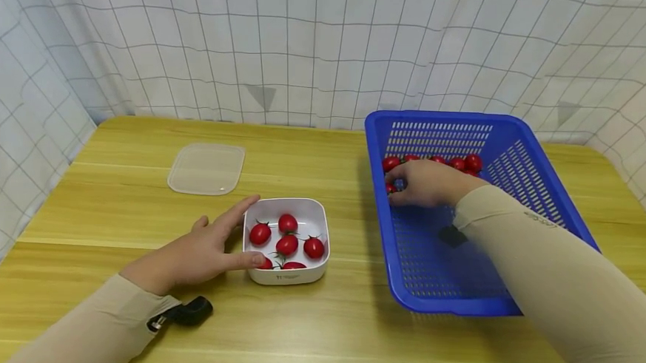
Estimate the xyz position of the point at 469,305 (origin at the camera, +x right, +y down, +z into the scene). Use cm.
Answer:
(15.9, 15.0, 38.3)

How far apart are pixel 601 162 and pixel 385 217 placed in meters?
0.556

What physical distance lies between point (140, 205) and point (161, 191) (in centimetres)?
4.0

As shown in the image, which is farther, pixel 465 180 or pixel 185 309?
pixel 465 180

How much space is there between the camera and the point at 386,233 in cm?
42.8

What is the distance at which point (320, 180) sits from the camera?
61.7 cm

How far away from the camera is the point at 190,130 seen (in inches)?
26.94

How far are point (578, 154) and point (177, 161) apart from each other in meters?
0.777

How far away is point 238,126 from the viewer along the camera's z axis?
0.701m

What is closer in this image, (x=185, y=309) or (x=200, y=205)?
(x=185, y=309)

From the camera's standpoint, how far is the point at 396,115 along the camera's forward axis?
0.588 m

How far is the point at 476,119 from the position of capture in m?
0.598

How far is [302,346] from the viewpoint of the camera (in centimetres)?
43.0

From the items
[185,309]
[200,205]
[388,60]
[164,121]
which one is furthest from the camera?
[164,121]

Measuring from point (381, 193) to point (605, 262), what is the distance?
0.780ft

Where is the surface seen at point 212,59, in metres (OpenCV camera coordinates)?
(-0.186, -0.228, 0.603)

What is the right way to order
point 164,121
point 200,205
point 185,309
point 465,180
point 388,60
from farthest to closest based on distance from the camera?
1. point 164,121
2. point 388,60
3. point 200,205
4. point 465,180
5. point 185,309

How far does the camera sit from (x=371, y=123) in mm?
555

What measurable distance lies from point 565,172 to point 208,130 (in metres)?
0.683

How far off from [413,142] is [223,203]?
13.18 inches

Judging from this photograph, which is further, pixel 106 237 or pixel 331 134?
pixel 331 134

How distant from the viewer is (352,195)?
601mm

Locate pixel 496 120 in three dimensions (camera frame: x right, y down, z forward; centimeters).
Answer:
(29.0, -11.3, 59.4)
